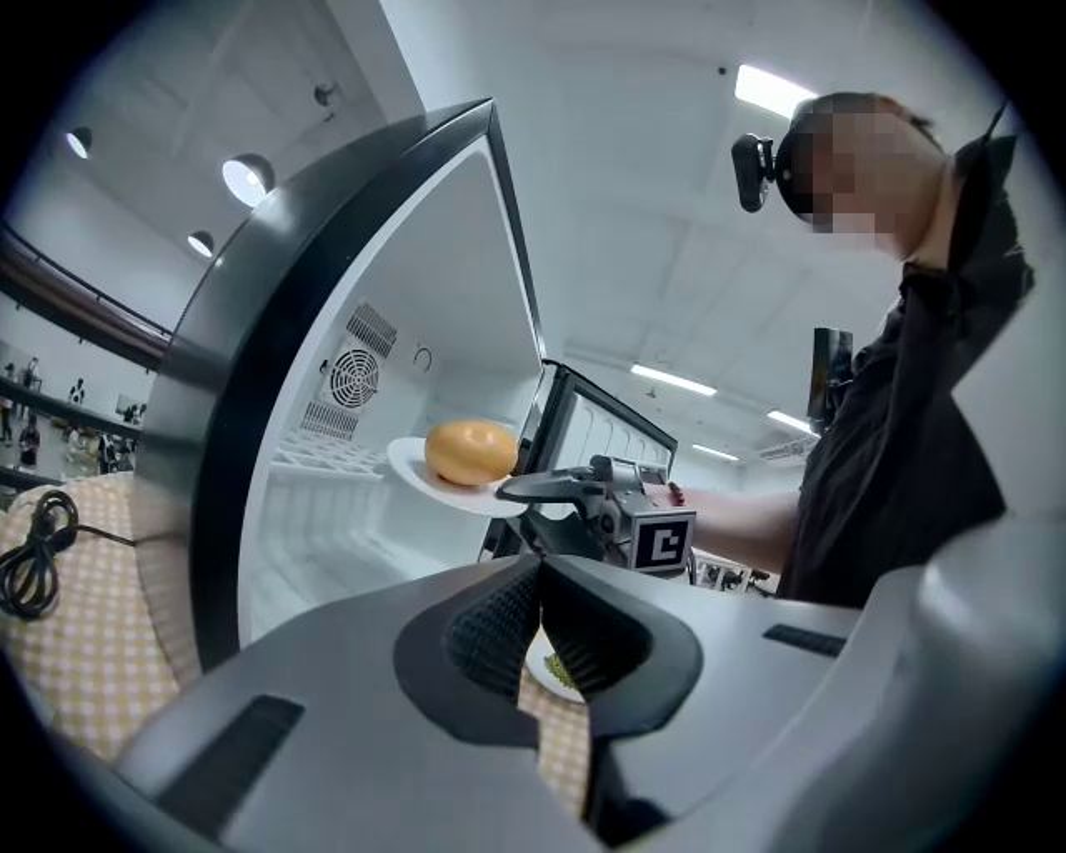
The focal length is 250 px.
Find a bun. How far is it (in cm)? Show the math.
Pixel: (470, 450)
Edge pixels: (425, 453), (517, 453)
Size in pixels = 517 - 425 = 92 px
True size ~ 8.8 cm
Distance from the camera = focal length * true size / size in pixels = 250 * 8.8 / 92 = 23.9 cm
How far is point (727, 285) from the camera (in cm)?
230.9
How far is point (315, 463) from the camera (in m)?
0.14
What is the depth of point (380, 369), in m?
0.34
